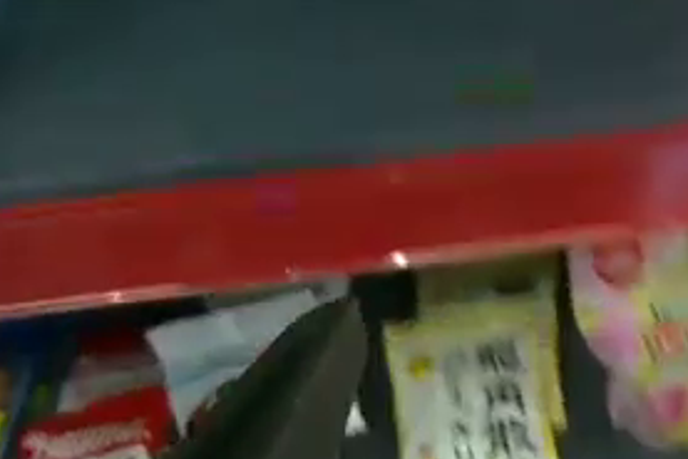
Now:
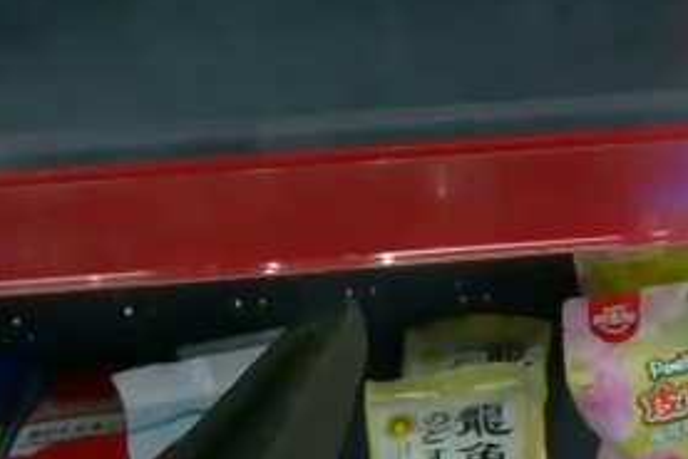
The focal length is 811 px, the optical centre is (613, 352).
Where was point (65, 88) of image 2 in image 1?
[100, 115]
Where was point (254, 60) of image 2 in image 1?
[270, 77]
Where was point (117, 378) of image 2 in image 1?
[151, 334]
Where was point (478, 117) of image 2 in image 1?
[483, 131]
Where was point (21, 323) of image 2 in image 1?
hidden
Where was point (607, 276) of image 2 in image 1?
hidden
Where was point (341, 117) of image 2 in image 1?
[358, 137]
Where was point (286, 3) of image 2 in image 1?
[292, 10]
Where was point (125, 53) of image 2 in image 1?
[148, 74]
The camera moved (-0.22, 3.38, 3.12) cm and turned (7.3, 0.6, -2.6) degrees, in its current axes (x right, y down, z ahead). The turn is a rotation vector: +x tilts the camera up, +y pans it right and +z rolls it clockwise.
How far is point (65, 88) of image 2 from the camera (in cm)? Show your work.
In image 1: (100, 115)
Lens distortion: too large to triangulate
Estimated depth ≈ 28.3 cm
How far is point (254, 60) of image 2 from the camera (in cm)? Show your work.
In image 1: (270, 77)
Lens distortion: small
With the camera's turn undone = (270, 77) rotated by (-7.3, -0.6, 2.6) degrees = (282, 172)
Disparity in y = 172 - 60 = 112 px
Pixels from centre = 172 - 352 = -180 px
Depth = (focal length * move down - pixels from centre * move ahead) / disparity = (811 * 3.38 - (-180) * 3.12) / 112 = (2741.18 - (-561.6)) / 112 = 3302.78 / 112 = 29.5 cm
